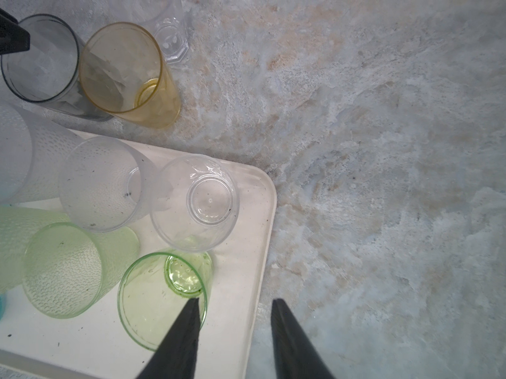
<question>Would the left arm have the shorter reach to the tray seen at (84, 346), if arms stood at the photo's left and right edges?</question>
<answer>yes</answer>
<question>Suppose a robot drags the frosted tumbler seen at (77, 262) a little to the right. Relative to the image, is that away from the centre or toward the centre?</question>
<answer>toward the centre</answer>
